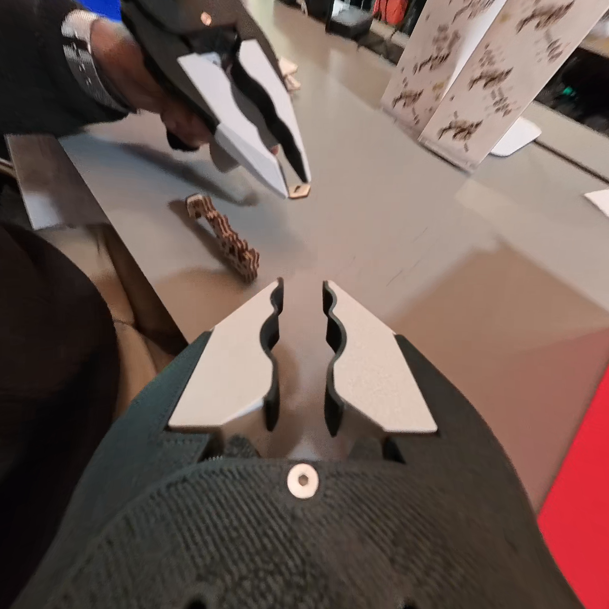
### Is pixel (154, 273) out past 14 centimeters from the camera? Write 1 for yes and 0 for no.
1

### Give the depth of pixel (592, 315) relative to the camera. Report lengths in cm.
Roughly 23.8 centimeters.

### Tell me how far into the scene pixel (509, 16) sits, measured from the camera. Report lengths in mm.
It's about 273 millimeters away.

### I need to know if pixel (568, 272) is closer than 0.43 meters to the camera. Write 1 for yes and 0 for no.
1

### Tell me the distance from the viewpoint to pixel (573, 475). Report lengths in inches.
The depth is 6.3 inches.

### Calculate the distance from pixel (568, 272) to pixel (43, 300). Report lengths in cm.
I'd say 47.5 centimeters.

